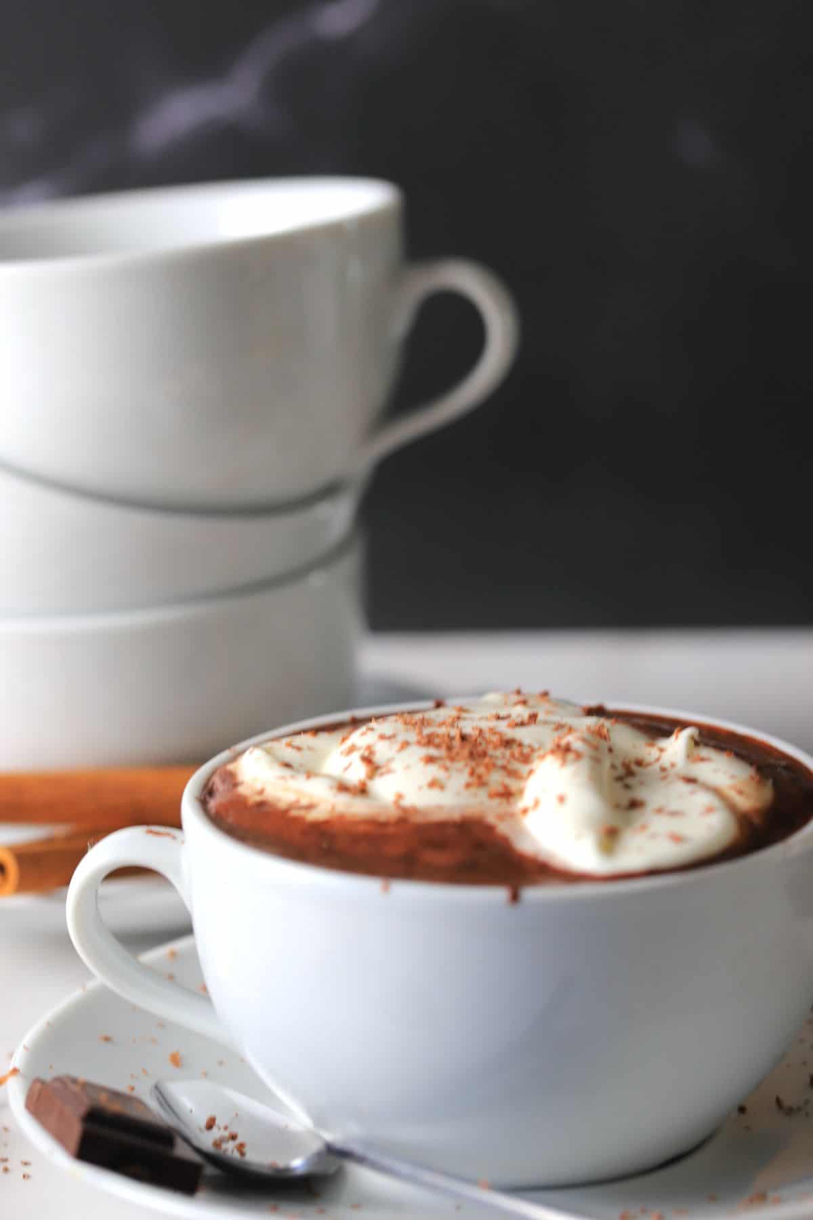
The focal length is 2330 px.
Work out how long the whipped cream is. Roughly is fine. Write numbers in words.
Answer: three inches
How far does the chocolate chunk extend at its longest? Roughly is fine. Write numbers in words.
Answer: one inch
